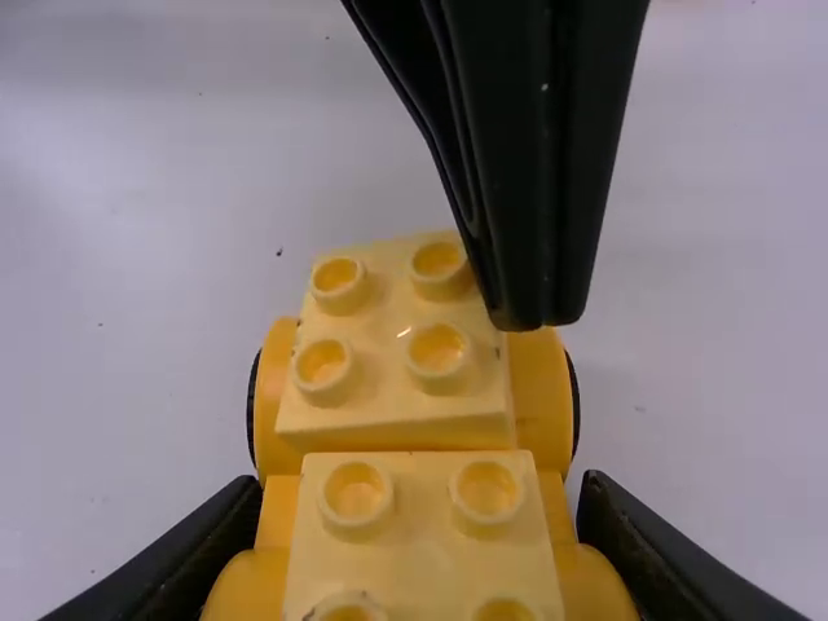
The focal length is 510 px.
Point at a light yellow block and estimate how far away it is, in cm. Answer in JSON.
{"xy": [406, 536], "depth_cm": 6.3}
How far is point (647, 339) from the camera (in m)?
0.14
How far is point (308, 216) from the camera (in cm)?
17.1
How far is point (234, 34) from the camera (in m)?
0.28
